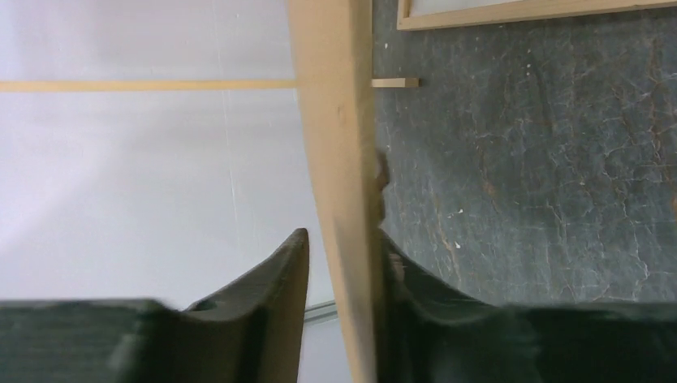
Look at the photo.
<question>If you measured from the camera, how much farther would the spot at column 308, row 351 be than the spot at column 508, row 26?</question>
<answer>Estimated 32.1 cm.</answer>
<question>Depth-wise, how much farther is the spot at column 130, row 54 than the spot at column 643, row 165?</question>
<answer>31.7 cm farther.</answer>
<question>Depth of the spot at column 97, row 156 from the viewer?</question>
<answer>Looks like 57.9 cm.</answer>
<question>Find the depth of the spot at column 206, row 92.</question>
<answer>Its depth is about 62.5 cm.</answer>
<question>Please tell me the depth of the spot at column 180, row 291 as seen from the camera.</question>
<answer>About 66.7 cm.</answer>
